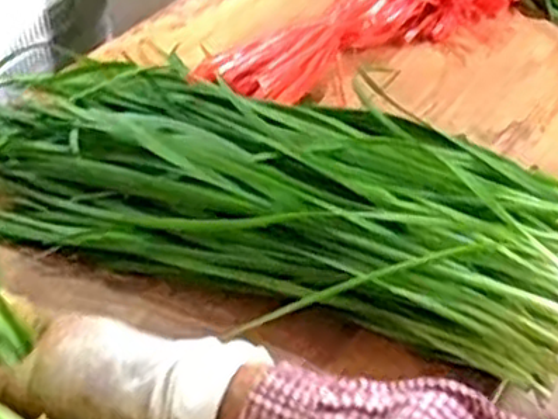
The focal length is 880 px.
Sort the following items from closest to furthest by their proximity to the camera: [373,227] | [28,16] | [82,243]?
[373,227]
[82,243]
[28,16]

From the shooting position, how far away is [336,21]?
74.0cm

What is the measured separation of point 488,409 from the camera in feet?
1.111

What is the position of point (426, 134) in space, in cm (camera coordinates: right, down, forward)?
(9.9, -5.0, 59.0)

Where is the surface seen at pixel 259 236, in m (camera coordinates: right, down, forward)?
(-0.012, 0.017, 0.536)

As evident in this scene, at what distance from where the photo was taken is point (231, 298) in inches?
20.95

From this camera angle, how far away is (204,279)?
540mm

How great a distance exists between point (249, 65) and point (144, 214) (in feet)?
0.568

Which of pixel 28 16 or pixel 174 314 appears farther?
pixel 28 16

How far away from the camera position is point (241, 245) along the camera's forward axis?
53.9 centimetres

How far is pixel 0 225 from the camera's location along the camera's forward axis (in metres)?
0.603

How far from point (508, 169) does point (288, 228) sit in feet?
0.483

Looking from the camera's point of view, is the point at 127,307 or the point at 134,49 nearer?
the point at 127,307

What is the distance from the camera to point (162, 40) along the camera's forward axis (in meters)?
0.818

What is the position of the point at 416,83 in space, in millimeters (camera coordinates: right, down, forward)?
(114, -104, 730)

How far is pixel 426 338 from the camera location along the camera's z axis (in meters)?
0.494

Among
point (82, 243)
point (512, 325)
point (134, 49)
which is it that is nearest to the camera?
point (512, 325)

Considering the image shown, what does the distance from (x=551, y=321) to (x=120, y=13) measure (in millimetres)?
1521

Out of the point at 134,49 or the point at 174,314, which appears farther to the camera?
the point at 134,49

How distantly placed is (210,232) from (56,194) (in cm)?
12.4

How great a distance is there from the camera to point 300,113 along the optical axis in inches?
23.86

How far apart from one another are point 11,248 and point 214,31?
32.8 centimetres

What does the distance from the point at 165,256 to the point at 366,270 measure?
5.14 inches
